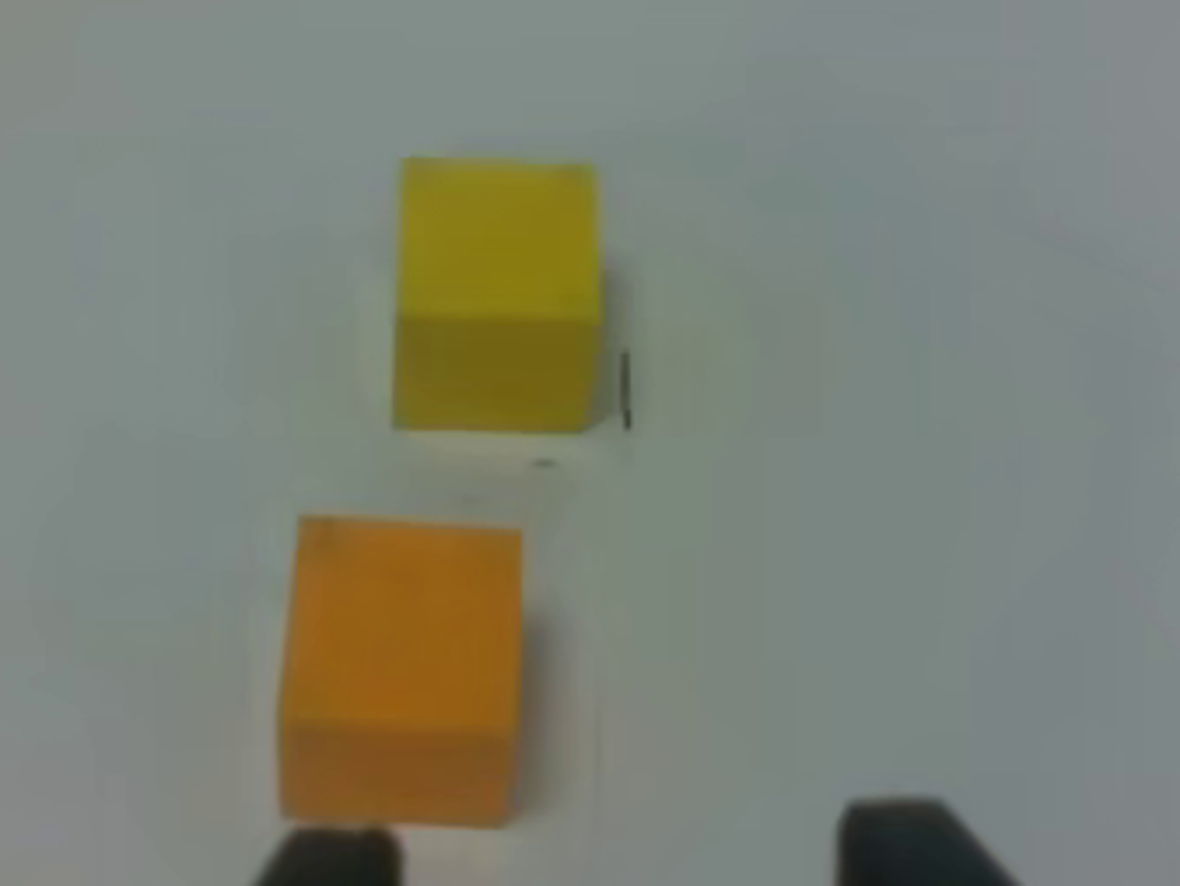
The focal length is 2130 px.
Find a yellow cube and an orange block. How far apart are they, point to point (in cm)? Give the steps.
Yellow cube: pixel (502, 313), depth ≈ 41.4 cm
Orange block: pixel (400, 688), depth ≈ 36.1 cm
Difference across the image ≈ 6.7 cm
Depth difference = 41.4 - 36.1 = 5.3 cm
Distance = √(difference across the image² + depth difference²) = √(6.7² + 5.3²) = 8.5 cm
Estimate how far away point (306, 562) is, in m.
0.374
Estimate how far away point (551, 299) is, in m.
0.417
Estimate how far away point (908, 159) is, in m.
0.507
